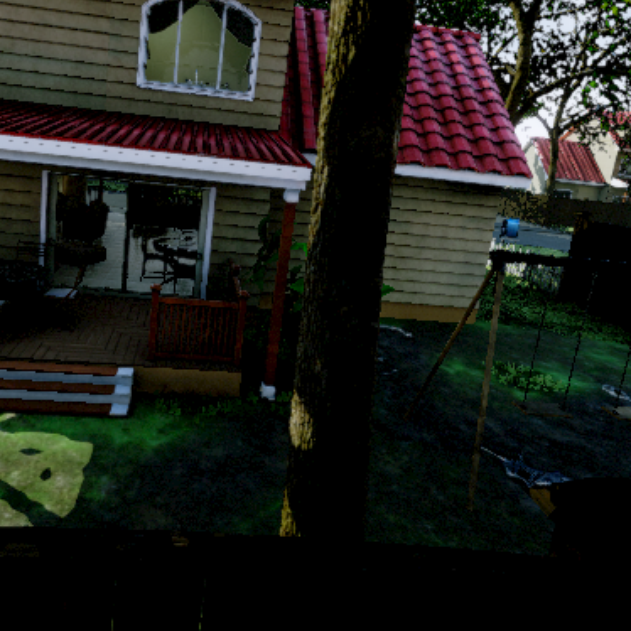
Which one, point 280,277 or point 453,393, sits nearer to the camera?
point 280,277

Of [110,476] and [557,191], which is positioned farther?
[557,191]

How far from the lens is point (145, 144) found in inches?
237

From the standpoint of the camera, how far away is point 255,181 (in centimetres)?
640

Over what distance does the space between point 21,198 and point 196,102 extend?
3462 millimetres

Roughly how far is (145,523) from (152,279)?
22.4ft

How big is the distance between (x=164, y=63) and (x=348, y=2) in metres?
10.3

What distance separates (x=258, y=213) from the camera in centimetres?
960

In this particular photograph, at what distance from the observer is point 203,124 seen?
8.84 metres

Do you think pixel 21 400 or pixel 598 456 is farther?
pixel 598 456

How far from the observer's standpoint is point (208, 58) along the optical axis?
11233mm

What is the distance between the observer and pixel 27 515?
4.66m

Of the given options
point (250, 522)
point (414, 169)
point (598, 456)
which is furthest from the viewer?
point (414, 169)

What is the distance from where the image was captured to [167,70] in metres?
11.1

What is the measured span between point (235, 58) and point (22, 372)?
8312 mm

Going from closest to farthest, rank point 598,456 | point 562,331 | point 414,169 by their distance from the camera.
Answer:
point 598,456 < point 414,169 < point 562,331

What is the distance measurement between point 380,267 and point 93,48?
7935 mm

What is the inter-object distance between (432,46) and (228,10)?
5920mm

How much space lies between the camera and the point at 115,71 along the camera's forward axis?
831 cm

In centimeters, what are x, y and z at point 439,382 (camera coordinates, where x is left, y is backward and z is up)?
(-192, -901, -101)

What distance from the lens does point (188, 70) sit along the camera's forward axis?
1122 cm

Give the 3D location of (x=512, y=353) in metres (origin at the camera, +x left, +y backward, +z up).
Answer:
(-3.68, -10.92, -0.66)

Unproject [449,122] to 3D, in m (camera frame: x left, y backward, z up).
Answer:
(-2.80, -11.32, 4.08)
